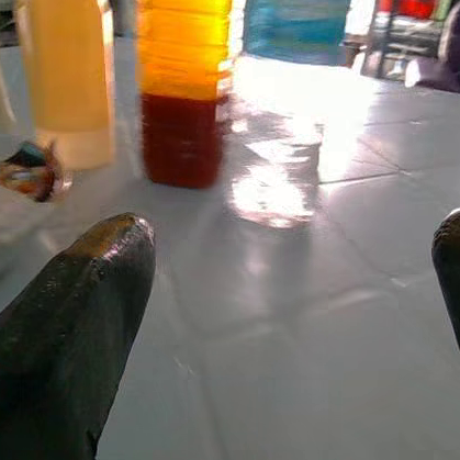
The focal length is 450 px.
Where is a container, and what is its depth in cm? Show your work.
Pixel: (64, 13)
Opposite edges: (25, 65), (112, 58)
Apparent size = sqrt((112 - 25)^2 + (65 - 58)^2) = 87 px
Physical size ≈ 5.5 cm
Depth = focal length * physical size / apparent size = 450 * 5.5 / 87 = 28.4 cm
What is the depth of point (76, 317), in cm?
6.4
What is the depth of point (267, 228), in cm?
29.3
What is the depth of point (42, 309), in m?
0.064
